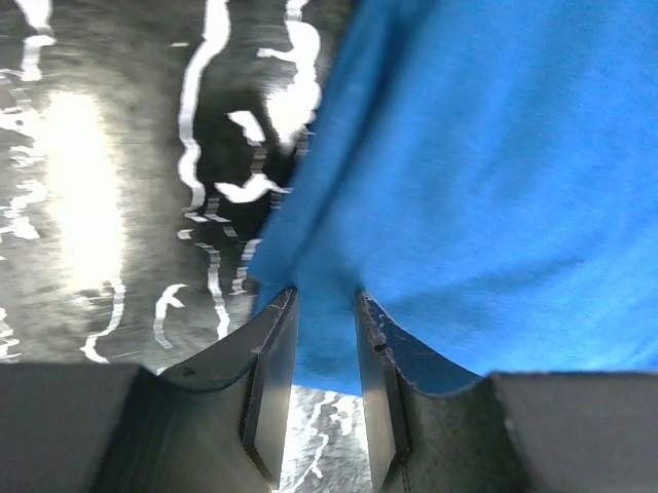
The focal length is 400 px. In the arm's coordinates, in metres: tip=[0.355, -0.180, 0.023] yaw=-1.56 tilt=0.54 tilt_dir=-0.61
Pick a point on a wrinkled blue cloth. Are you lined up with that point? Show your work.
Wrinkled blue cloth: at (476, 182)
Going straight down, the gripper lands at: (325, 302)
Gap right in the picture ≈ 0.051 m
Gap up in the picture ≈ 0.044 m
Picture right, in the arm's axes = (cos(yaw), sin(yaw)) = (cos(-1.56), sin(-1.56)) = (0.011, -1.000)
Picture up, in the arm's axes = (-sin(yaw), cos(yaw)) = (1.000, 0.011)
Move = gap right * picture right + gap up * picture up = 0.051 * (0.011, -1.000) + 0.044 * (1.000, 0.011) = (0.045, -0.051) m
Goal = tip + move = (0.355, -0.180) + (0.045, -0.051) = (0.400, -0.231) m
Distance to move = sqrt(0.045^2 + (-0.051)^2) = 0.068 m
Lined up (within 0.02 m)? 0.068 >= 0.02, so no
